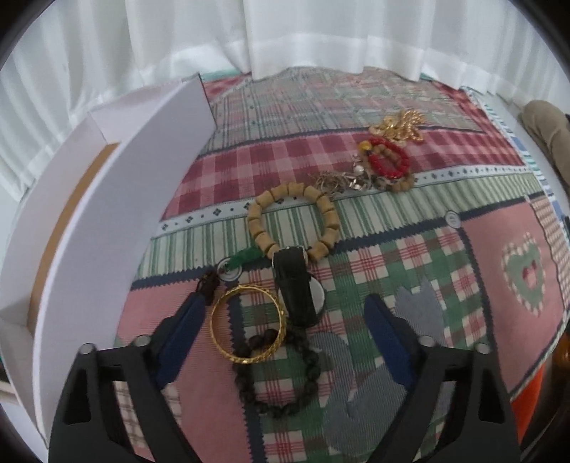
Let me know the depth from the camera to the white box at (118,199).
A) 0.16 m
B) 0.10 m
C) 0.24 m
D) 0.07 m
A
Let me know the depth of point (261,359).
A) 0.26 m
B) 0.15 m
B
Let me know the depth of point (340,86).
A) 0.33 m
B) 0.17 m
A
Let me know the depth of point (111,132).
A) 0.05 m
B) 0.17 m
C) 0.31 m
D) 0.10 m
C
